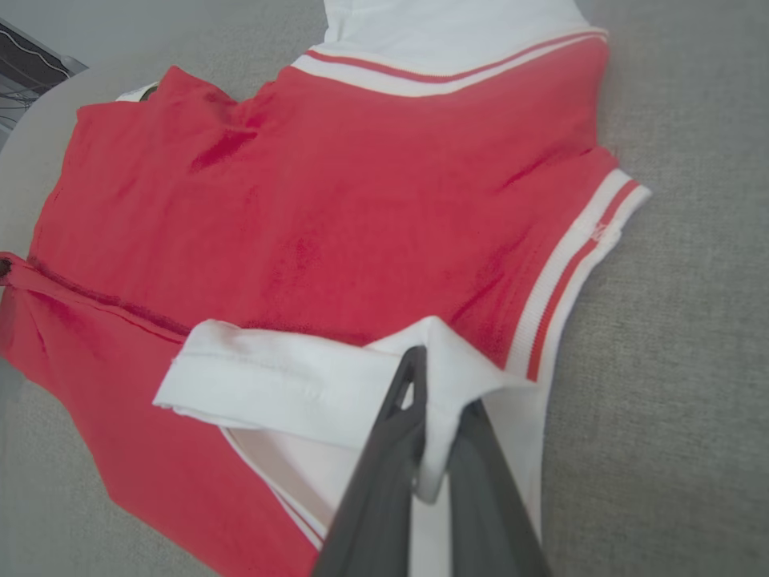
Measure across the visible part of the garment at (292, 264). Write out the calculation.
Real span ≈ 31.6 cm
Endpoints: (79, 428), (599, 30)
Apparent span = √((599 - 79)² + (428 - 30)²) = 655 px
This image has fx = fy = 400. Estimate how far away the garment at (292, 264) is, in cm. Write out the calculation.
Distance = focal length × real span / apparent span = 400 × 31.6 / 655 = 19.3 cm
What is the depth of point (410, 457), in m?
0.072
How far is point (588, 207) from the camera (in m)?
0.141
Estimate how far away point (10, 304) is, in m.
0.288
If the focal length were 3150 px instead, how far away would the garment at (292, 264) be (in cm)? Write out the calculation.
Distance = focal length × real span / apparent span = 3150 × 31.6 / 655 = 152.0 cm
